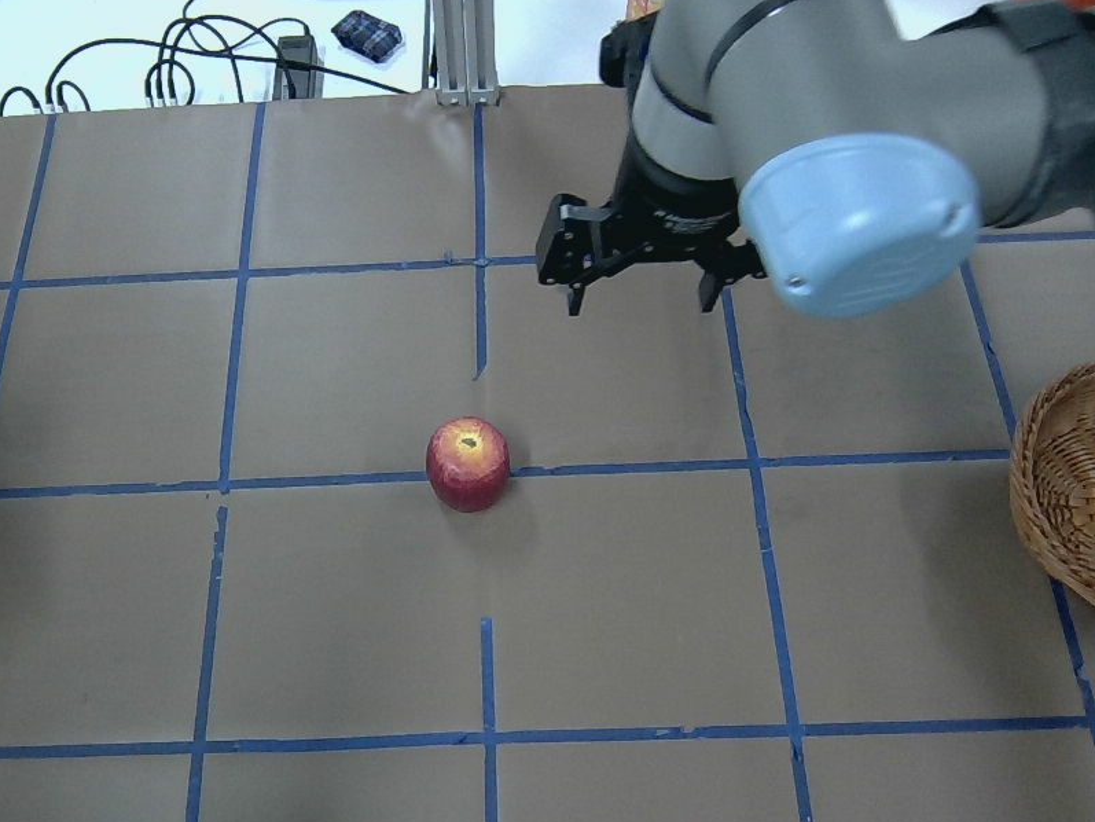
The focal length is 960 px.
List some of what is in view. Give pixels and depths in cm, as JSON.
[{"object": "aluminium frame post", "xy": [459, 59], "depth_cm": 100.7}, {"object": "dark blue small pouch", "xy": [370, 37], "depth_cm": 120.3}]
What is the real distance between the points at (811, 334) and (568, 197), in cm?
45.0
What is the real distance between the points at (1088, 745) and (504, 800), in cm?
46.4
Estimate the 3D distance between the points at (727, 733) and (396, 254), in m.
0.564
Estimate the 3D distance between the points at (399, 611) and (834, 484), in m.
0.405
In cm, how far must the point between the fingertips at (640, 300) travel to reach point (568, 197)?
12.0
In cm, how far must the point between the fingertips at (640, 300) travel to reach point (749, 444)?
27.3
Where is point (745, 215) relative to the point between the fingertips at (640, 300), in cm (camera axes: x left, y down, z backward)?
1.1, 2.2, 28.3
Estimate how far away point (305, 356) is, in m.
0.946
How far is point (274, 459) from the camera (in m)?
0.903
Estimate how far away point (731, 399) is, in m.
0.902
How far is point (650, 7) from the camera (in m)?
1.131
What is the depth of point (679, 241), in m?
0.536
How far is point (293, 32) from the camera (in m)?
1.230
